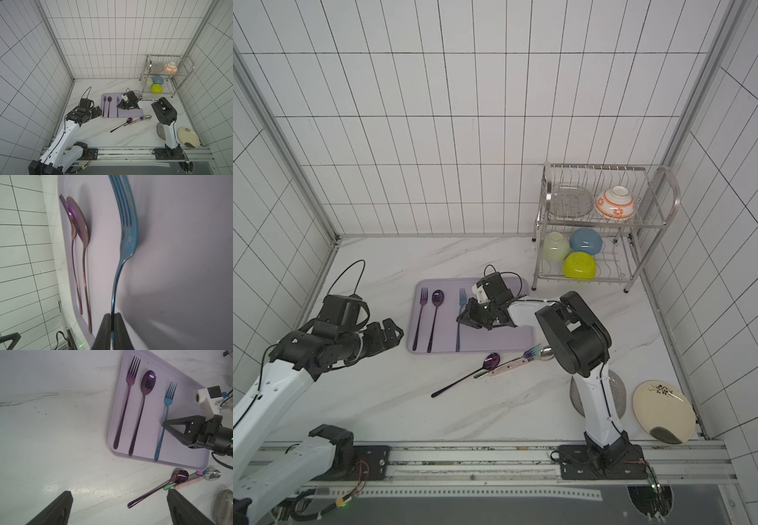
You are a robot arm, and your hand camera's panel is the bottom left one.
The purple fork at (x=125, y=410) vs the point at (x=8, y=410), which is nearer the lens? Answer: The point at (x=8, y=410).
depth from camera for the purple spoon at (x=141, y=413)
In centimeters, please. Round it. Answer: Around 27 cm.
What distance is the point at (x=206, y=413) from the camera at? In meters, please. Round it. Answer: Around 0.23 m.
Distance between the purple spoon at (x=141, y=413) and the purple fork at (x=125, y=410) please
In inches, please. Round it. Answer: Around 2 in.
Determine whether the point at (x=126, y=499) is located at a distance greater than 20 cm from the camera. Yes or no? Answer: Yes.
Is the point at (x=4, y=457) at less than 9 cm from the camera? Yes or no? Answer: No.
